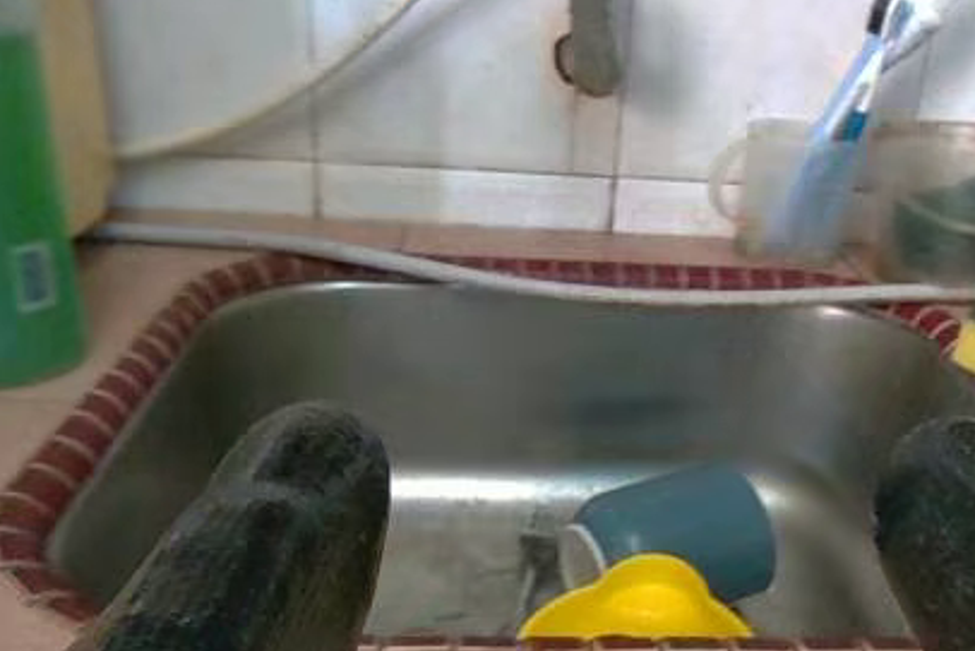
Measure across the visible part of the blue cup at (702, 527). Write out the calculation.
True span ≈ 9.7 cm
Edges: (596, 495), (777, 550)
Apparent span = √((777 - 596)² + (550 - 495)²) = 189 px
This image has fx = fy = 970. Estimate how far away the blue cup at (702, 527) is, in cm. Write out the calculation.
Depth = focal length × true span / apparent span = 970 × 9.7 / 189 = 49.8 cm
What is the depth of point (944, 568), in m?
0.088
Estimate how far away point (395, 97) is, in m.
0.582
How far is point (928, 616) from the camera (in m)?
0.092
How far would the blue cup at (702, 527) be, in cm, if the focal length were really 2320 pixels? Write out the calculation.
Depth = focal length × true span / apparent span = 2320 × 9.7 / 189 = 119.1 cm
